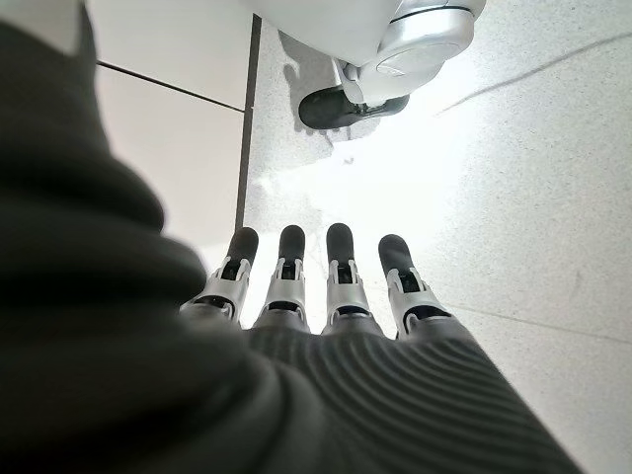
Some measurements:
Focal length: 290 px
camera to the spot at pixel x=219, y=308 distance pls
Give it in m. 0.088m
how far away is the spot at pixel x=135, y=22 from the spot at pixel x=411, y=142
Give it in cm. 43.7cm
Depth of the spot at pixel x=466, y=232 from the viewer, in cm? 54.0cm
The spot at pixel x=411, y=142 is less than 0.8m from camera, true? Yes
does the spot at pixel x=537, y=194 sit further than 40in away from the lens No
